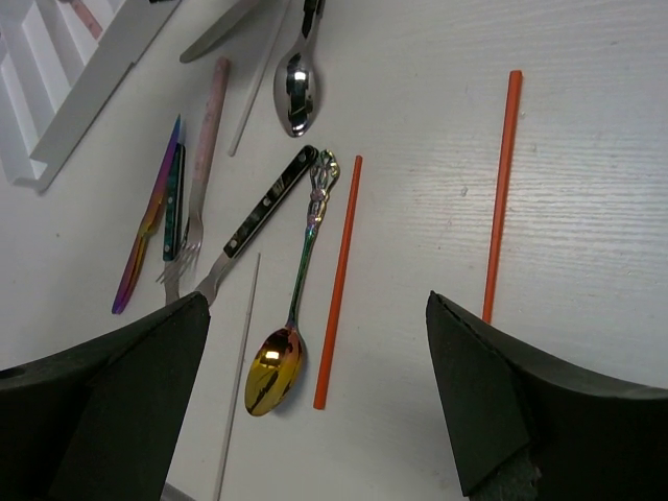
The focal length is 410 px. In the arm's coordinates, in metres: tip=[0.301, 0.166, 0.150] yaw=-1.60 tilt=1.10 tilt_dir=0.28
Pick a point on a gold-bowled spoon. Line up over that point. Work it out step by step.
Gold-bowled spoon: at (277, 364)
Spot straight below the gripper: (431, 305)
Offset right in the picture: about -0.108 m
Offset up in the picture: about -0.043 m
Picture right, in the arm's axes = (cos(yaw), sin(yaw)) = (cos(-1.60), sin(-1.60)) = (-0.029, -1.000)
Picture up, in the arm's axes = (-sin(yaw), cos(yaw)) = (1.000, -0.029)
Move = offset right * picture right + offset up * picture up = -0.108 * (-0.029, -1.000) + (-0.043) * (1.000, -0.029) = (-0.040, 0.109) m
Goal = tip + move = (0.301, 0.166) + (-0.040, 0.109) = (0.261, 0.275) m
Length of the move = sqrt((-0.040)^2 + 0.109^2) = 0.116 m
Lined up before moving (within 0.02 m)? 0.116 >= 0.02, so no
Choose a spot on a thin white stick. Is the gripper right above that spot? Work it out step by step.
Thin white stick: at (261, 70)
Spot straight below the gripper: (431, 305)
Offset right in the picture: about -0.145 m
Offset up in the picture: about 0.204 m
Picture right, in the arm's axes = (cos(yaw), sin(yaw)) = (cos(-1.60), sin(-1.60)) = (-0.029, -1.000)
Picture up, in the arm's axes = (-sin(yaw), cos(yaw)) = (1.000, -0.029)
Move = offset right * picture right + offset up * picture up = -0.145 * (-0.029, -1.000) + 0.204 * (1.000, -0.029) = (0.208, 0.139) m
Goal = tip + move = (0.301, 0.166) + (0.208, 0.139) = (0.509, 0.305) m
Length of the move = sqrt(0.208^2 + 0.139^2) = 0.250 m
Lined up (within 0.02 m)? 0.250 >= 0.02, so no
